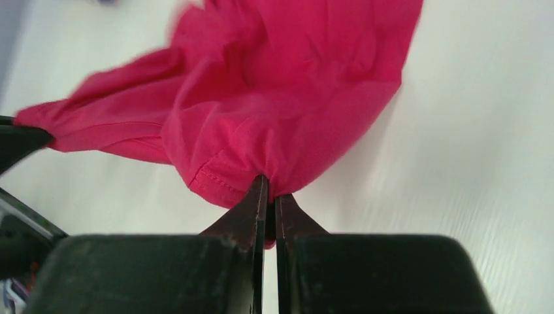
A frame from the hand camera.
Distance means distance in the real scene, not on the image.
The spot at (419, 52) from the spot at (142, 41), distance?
about 389 mm
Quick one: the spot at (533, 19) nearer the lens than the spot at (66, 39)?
yes
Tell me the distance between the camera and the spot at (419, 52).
about 273 mm
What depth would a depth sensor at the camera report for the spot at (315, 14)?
about 256 mm
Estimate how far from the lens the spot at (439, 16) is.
about 271 mm
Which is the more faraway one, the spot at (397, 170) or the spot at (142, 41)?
the spot at (142, 41)
